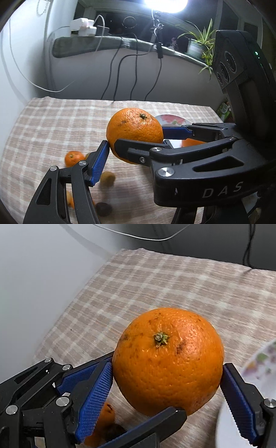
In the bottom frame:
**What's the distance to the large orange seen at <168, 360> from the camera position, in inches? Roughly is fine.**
4 in

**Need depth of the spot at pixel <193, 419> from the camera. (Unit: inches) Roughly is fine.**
7 in

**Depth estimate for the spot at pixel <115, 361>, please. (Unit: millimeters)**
112 mm

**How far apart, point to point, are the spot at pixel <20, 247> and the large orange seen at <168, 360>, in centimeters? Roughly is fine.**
36 cm

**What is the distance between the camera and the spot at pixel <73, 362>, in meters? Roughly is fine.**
0.29 m

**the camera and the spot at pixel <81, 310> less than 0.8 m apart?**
yes

